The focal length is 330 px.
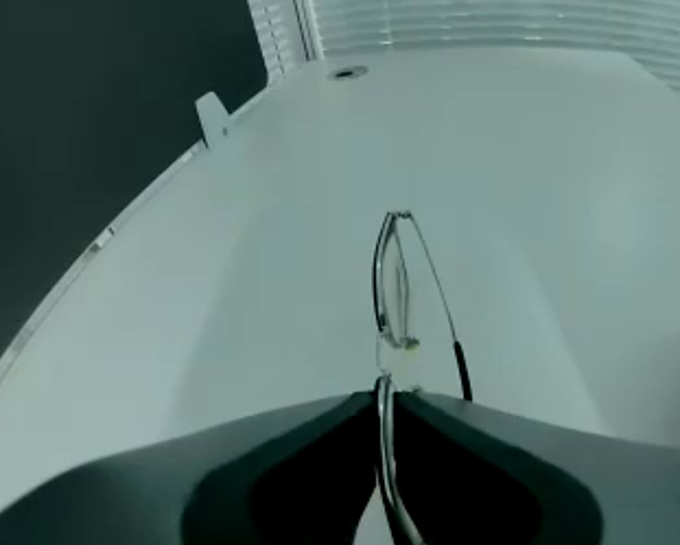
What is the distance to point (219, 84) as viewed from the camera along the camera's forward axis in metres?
0.37

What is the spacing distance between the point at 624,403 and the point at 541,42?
2.057 ft

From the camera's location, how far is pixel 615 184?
195 millimetres

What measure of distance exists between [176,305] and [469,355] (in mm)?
183

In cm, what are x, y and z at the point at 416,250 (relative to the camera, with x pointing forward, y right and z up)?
(20.0, 4.7, 1.3)

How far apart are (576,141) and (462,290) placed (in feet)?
0.68

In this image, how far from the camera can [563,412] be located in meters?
0.12

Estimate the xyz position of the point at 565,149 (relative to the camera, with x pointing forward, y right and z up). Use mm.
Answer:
(235, 196, 105)

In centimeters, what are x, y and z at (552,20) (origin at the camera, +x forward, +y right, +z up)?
(41.1, 36.8, 44.5)

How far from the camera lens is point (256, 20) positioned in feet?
1.64

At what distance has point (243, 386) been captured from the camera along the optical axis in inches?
6.61

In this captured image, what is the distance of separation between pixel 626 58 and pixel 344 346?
0.68 m

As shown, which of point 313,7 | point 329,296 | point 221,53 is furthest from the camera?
point 313,7

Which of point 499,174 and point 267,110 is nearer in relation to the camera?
point 499,174

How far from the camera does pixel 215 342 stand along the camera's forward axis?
189 mm

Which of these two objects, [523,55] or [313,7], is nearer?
[523,55]

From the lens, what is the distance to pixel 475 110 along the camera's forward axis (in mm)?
313

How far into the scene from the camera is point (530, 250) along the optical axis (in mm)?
179

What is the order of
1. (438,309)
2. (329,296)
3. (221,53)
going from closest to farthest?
1. (438,309)
2. (329,296)
3. (221,53)

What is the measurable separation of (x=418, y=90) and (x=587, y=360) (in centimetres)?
37.3

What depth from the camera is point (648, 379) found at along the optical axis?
0.11 m

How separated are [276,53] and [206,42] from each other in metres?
0.28
